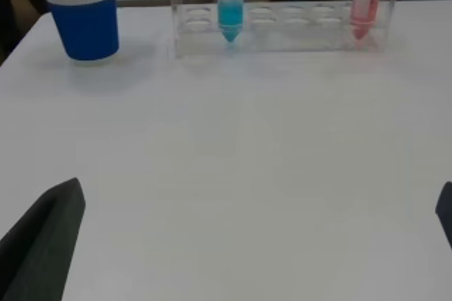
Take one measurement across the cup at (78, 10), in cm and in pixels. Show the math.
True size ≈ 6.4 cm
Edge pixels: (51, 12), (116, 8)
Apparent size = √((116 − 51)² + (12 − 8)²) = 65 px
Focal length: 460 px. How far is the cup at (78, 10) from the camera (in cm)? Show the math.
Depth = focal length × true size ÷ apparent size = 460 × 6.4 ÷ 65 = 45.3 cm
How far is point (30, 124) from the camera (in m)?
0.413
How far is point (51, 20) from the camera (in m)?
0.596
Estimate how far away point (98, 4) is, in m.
0.453
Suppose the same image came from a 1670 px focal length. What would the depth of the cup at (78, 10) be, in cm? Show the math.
Depth = focal length × true size ÷ apparent size = 1670 × 6.4 ÷ 65 = 164.4 cm
